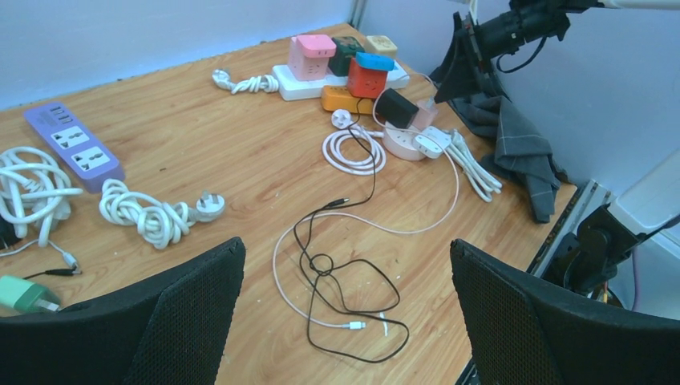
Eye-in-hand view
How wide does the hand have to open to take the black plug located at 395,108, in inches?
roughly 2.0 in
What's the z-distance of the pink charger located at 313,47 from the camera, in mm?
roughly 613 mm
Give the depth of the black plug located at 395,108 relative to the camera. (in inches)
roughly 25.0 in
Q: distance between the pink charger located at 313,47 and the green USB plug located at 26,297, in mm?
roughly 522 mm
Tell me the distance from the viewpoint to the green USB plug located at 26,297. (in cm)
roughly 33.2 cm
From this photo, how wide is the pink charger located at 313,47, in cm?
roughly 7.9 cm
